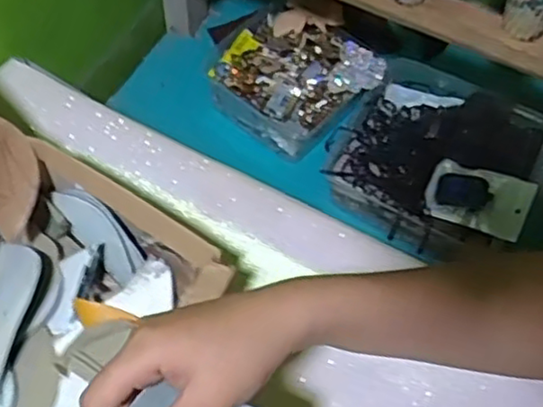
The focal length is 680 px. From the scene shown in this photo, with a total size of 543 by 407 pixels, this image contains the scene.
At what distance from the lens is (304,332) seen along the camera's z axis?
0.35 meters

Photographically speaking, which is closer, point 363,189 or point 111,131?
point 111,131

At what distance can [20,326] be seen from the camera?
50.5 centimetres

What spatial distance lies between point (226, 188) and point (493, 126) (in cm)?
31.8

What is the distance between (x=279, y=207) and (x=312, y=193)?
6.58 inches

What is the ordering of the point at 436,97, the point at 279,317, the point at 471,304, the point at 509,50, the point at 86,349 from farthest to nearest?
the point at 436,97 > the point at 509,50 > the point at 86,349 > the point at 471,304 > the point at 279,317

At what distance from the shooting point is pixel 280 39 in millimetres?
803

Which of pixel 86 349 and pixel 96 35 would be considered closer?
pixel 86 349

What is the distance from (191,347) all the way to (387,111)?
511 mm

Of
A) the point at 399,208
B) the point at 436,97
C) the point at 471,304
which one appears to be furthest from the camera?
the point at 436,97

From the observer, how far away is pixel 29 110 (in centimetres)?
63.0

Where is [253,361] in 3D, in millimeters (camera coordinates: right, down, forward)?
(-9, 78, 337)

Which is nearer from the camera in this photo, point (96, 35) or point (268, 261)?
point (268, 261)

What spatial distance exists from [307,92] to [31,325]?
0.39 meters

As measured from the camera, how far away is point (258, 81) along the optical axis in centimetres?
76.5

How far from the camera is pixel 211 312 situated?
1.124ft

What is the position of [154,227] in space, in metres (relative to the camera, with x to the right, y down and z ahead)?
(-0.086, 0.018, 0.494)

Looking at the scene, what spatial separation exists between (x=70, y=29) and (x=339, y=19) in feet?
1.03

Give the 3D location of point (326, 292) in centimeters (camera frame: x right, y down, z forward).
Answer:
(2.8, 4.6, 35.8)

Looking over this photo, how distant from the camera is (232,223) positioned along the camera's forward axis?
23.70 inches

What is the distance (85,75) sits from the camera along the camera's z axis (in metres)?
0.83

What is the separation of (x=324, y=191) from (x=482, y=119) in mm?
185

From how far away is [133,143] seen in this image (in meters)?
0.62
